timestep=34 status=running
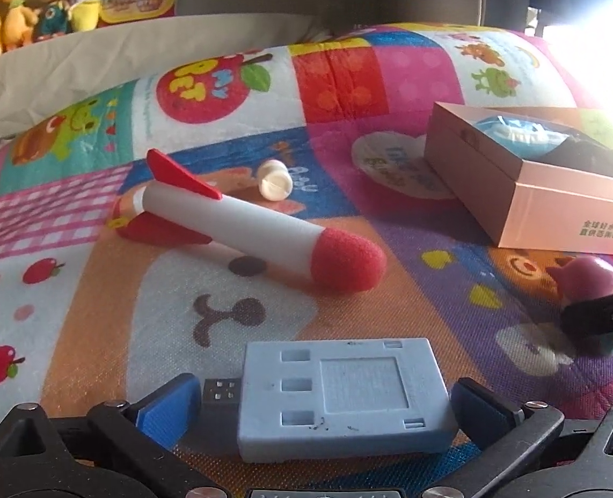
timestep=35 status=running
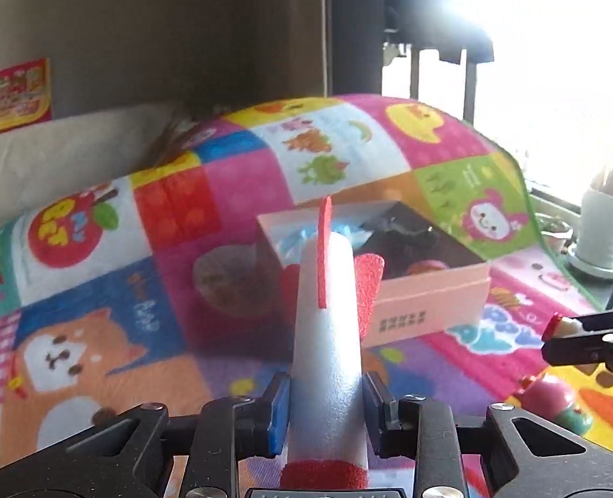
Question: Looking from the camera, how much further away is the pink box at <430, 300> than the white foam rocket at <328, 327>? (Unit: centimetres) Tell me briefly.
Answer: Close to 20.6 centimetres.

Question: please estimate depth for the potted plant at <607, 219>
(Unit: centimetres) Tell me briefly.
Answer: Roughly 138.3 centimetres from the viewpoint.

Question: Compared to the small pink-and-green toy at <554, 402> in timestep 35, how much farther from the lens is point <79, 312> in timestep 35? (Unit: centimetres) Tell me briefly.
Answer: Something like 18.4 centimetres.

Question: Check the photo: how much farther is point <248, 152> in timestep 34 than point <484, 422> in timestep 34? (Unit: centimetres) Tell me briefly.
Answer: Looks like 32.5 centimetres.

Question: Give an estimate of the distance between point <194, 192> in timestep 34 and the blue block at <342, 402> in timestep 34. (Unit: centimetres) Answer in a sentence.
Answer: I get 17.2 centimetres.

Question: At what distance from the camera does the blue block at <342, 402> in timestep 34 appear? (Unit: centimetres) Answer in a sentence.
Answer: I'd estimate 12.4 centimetres.

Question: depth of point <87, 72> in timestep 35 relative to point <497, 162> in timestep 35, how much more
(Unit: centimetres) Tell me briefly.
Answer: Around 38.4 centimetres, I think.

